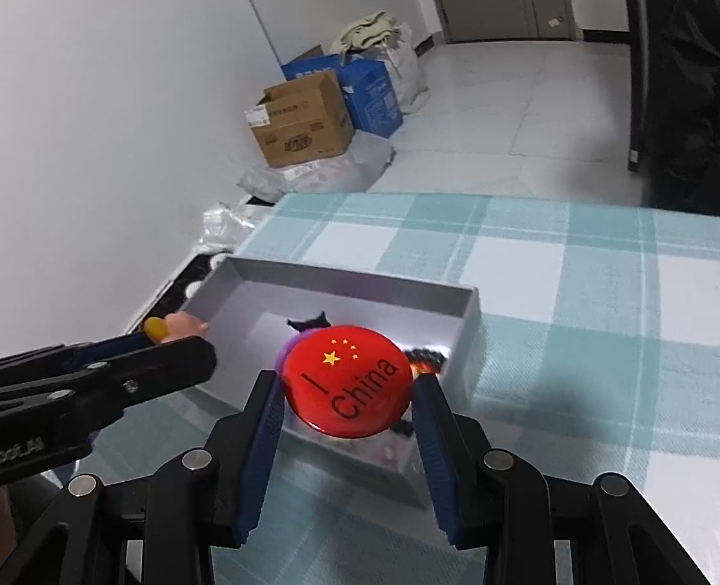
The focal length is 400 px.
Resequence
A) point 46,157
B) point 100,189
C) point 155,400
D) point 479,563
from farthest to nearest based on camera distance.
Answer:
point 100,189 > point 46,157 > point 155,400 > point 479,563

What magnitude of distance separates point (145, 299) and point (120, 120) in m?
0.51

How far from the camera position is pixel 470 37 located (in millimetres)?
2051

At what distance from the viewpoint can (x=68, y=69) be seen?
2.165ft

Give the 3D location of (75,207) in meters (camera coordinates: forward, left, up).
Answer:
(0.786, 0.705, 0.207)

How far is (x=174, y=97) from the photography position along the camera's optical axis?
93.9cm

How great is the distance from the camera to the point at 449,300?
0.656 feet

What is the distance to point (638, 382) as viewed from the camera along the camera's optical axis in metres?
0.18

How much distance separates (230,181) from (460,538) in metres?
1.25

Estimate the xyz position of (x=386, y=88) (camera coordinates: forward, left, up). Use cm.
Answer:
(130.2, -9.8, 73.4)

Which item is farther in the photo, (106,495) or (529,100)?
(529,100)

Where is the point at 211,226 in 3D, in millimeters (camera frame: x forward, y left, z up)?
(1090, 429, 190)

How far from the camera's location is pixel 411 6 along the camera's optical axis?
6.206 ft

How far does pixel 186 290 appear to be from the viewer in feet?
3.42

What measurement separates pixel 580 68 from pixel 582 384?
74.29 inches

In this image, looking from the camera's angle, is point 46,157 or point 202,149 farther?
point 202,149

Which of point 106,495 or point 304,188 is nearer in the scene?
point 106,495

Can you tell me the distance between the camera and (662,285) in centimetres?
21.0

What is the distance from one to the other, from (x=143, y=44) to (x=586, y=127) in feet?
4.54

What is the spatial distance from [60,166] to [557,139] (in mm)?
1423

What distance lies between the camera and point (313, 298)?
263mm

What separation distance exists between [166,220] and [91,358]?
39.47 inches

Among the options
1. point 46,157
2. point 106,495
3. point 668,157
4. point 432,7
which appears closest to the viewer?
point 106,495
